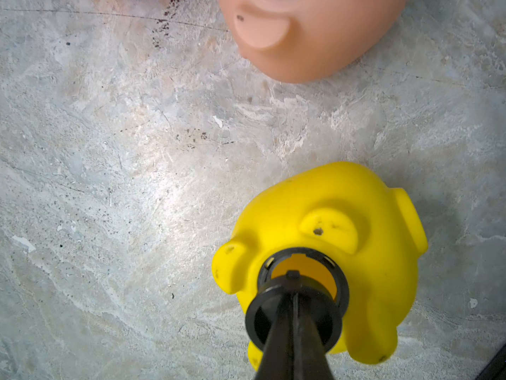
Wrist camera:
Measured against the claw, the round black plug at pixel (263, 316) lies left.
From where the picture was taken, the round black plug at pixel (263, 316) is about 3.6 inches away.
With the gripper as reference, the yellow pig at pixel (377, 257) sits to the right.
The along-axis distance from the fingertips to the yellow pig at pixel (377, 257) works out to 1.1 inches.
